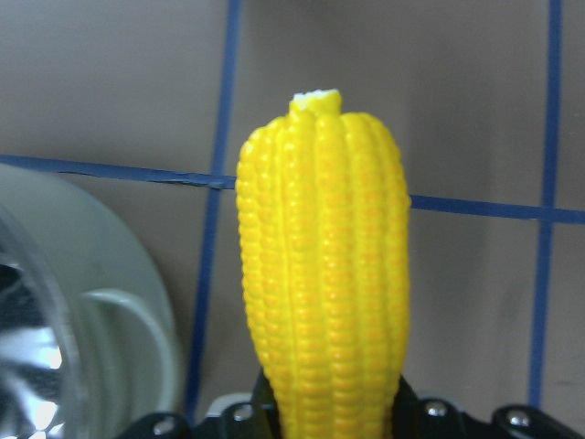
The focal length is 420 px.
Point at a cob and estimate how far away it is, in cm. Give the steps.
Pixel: (324, 201)
Endpoints: (242, 264), (407, 264)
Size in pixels = 407 - 242 = 165 px
Actual size: about 4.6 cm
Distance from the camera = focal length * actual size / size in pixels = 420 * 4.6 / 165 = 11.7 cm
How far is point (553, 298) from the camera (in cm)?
30.1
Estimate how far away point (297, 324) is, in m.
0.11
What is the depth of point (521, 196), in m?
0.30
